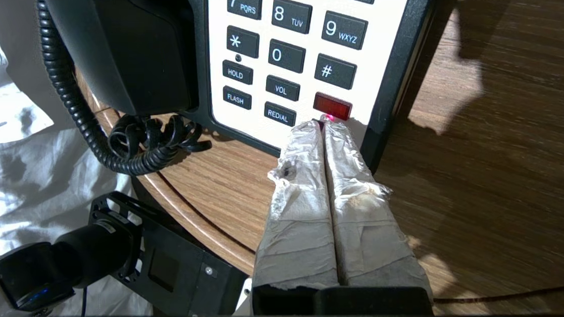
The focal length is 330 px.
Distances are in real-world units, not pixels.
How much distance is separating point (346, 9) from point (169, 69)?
0.079 m

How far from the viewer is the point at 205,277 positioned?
0.470 metres

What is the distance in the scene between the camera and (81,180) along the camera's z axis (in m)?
0.623

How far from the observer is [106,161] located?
0.236 metres

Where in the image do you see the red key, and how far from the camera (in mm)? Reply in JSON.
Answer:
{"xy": [332, 106], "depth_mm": 123}

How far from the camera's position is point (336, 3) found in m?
0.104

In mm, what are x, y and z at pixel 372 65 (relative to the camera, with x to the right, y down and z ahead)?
(31, -32, 109)

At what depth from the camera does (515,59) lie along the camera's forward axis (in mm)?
118

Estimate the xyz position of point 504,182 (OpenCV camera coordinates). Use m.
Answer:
(0.098, 0.011, 0.139)

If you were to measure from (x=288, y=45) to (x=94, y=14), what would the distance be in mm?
69

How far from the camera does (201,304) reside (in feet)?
1.574

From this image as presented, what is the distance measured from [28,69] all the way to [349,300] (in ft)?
1.967

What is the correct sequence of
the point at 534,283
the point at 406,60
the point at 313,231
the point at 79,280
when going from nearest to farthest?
the point at 313,231, the point at 406,60, the point at 534,283, the point at 79,280

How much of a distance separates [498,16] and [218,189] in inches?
7.10

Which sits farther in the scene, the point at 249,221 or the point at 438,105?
the point at 249,221

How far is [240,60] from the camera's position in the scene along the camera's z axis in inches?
5.32

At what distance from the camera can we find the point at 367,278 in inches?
2.66

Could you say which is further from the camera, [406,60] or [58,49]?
[58,49]
